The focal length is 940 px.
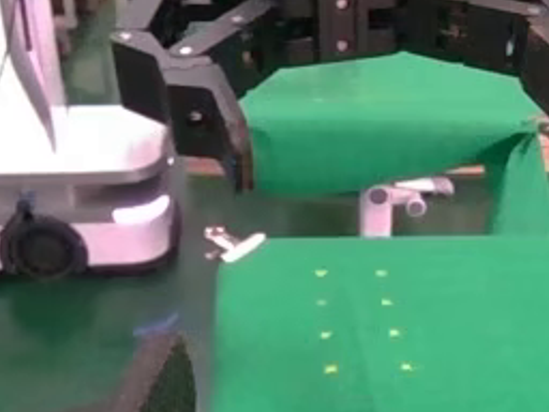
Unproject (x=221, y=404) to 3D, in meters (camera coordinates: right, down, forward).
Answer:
(-0.047, 0.186, 0.878)

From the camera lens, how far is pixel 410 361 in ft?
3.015

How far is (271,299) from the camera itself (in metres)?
1.036

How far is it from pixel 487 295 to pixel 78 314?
45.63 inches

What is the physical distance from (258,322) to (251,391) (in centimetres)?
11.9

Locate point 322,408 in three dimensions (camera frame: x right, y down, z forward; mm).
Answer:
(45, 188, 859)

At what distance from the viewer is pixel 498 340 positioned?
0.939 metres

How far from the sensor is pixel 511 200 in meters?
1.508

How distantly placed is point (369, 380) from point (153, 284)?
1223mm

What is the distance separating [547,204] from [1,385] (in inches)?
40.95

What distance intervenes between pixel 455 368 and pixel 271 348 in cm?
18.7

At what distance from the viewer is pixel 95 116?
89.68 inches

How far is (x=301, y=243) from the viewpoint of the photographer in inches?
45.23

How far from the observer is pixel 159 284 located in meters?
2.066

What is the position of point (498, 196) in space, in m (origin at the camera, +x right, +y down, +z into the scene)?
(0.375, -0.017, 1.537)

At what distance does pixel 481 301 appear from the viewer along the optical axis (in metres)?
1.007

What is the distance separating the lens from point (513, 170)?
59.72 inches
